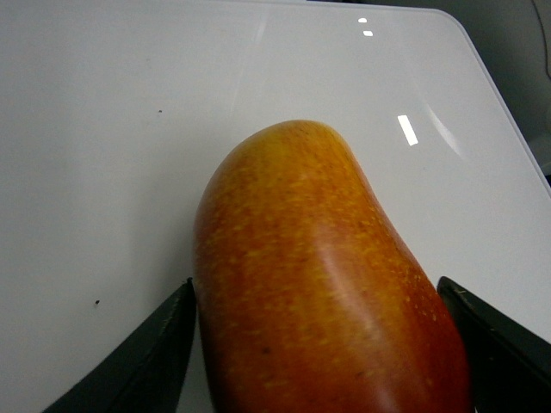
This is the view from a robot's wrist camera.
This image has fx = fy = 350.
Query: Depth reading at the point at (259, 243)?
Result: 2.8 in
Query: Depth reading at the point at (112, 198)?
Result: 4.7 in
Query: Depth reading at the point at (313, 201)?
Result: 2.9 in
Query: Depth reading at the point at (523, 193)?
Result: 7.2 in
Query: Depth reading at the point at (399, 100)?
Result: 7.1 in
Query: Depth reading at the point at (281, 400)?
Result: 2.4 in
